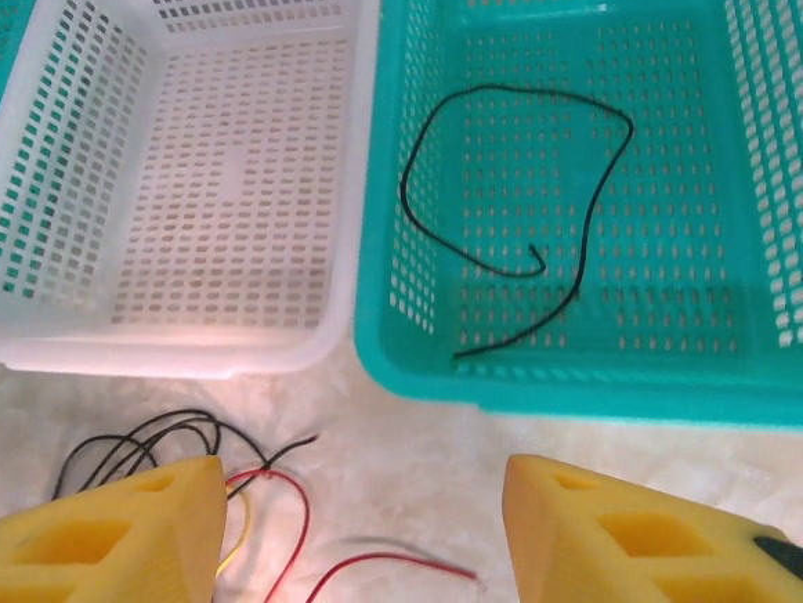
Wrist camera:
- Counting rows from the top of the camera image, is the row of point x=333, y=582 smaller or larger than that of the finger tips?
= Larger.
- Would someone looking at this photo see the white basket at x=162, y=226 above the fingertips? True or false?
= True.
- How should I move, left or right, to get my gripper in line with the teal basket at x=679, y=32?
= right
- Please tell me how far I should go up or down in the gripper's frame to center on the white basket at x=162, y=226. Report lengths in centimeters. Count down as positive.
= 8.0
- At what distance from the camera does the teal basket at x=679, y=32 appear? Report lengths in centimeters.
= 40.1
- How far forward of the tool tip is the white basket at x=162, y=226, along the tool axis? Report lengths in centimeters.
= 34.2
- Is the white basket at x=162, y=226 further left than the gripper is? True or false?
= True.
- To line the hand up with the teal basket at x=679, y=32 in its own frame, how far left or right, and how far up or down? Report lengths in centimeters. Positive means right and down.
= [23.8, -6.2]
